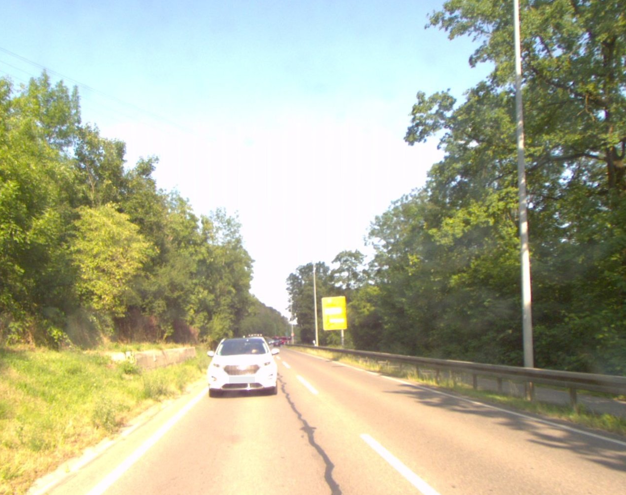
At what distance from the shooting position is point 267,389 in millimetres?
11465

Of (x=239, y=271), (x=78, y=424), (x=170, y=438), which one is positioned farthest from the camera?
(x=239, y=271)

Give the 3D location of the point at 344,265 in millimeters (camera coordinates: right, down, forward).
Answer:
(4572, 3018, 72251)

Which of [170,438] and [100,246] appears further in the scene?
[100,246]

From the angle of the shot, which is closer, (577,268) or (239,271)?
(577,268)

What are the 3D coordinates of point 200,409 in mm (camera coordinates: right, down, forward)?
(-2801, 3932, 10389)

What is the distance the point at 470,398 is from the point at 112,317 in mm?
15990

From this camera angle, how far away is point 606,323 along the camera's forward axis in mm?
12610

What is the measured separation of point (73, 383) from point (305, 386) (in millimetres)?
7601

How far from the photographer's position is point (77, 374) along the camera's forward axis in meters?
11.4

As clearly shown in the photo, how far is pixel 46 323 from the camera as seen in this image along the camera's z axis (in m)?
14.2

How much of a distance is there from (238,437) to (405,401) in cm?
580

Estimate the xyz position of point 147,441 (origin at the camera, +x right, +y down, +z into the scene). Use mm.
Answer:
(-2807, 3230, 6909)

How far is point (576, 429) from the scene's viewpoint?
796 centimetres

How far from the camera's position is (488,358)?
1871cm

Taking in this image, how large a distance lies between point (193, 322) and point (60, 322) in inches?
992

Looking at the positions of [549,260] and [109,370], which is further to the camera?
[549,260]

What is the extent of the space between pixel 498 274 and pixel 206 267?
2790 cm

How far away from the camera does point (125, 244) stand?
21.0 meters

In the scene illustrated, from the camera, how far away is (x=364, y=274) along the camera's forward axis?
6525 cm

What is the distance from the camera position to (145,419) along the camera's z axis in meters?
9.00

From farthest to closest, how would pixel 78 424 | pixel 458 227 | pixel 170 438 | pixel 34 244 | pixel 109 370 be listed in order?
pixel 458 227 > pixel 109 370 > pixel 34 244 > pixel 78 424 > pixel 170 438

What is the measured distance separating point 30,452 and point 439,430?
6.62 metres
